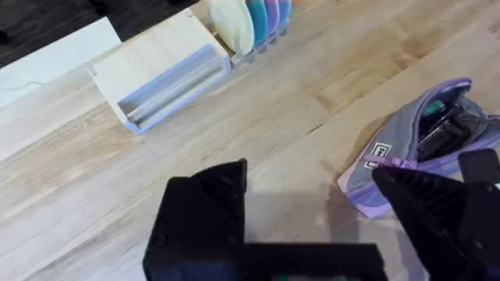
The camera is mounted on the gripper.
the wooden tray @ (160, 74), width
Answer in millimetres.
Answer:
Approximately 128 mm.
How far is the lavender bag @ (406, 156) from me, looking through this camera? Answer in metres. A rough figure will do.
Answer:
Approximately 0.34 m.
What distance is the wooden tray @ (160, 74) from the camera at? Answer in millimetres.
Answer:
Approximately 422 mm.
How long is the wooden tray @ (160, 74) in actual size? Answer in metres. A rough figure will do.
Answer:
Approximately 0.18 m.
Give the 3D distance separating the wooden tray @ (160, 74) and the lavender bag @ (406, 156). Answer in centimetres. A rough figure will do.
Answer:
Approximately 35 cm.
